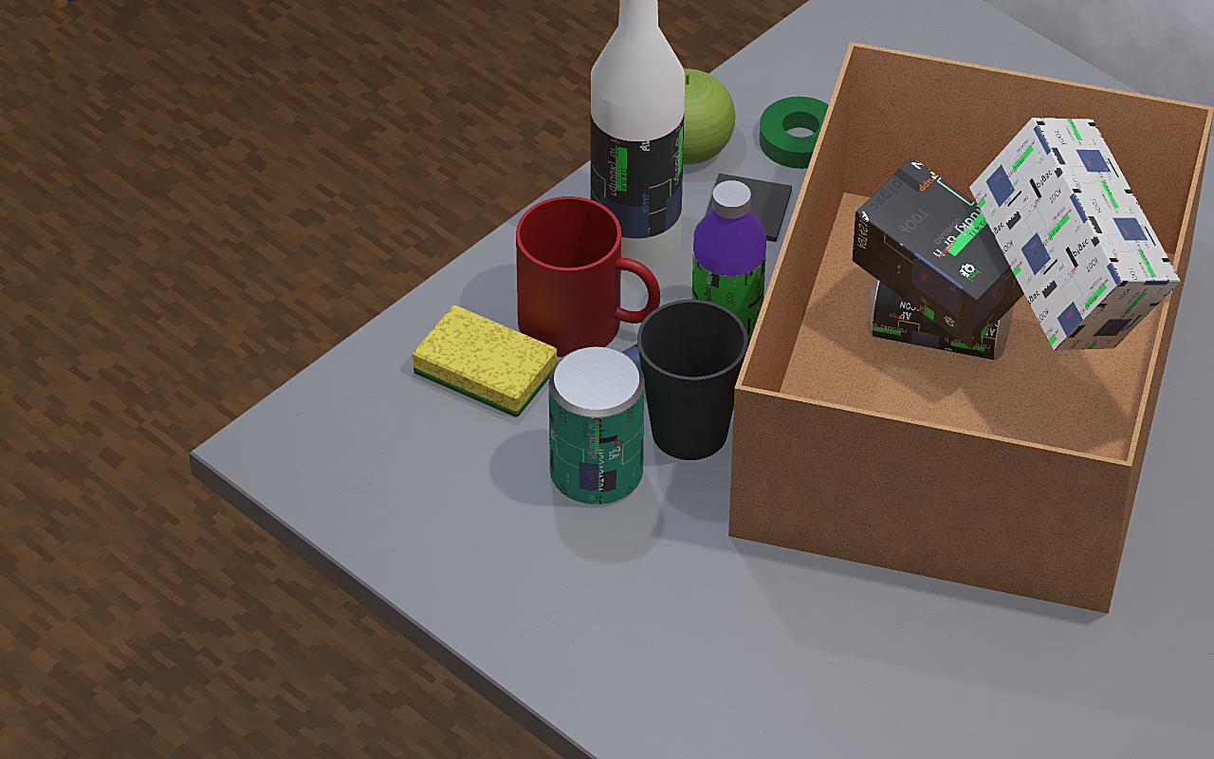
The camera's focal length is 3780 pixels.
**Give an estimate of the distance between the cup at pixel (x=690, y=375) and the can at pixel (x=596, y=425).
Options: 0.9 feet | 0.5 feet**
0.5 feet

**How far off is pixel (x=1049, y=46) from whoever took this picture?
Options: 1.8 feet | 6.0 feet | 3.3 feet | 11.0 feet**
11.0 feet

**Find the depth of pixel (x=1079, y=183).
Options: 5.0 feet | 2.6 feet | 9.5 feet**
9.5 feet

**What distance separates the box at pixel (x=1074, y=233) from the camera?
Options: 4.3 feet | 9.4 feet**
9.4 feet

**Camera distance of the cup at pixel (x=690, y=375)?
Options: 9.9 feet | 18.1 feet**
9.9 feet

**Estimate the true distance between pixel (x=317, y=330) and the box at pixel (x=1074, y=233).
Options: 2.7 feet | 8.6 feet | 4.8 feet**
4.8 feet

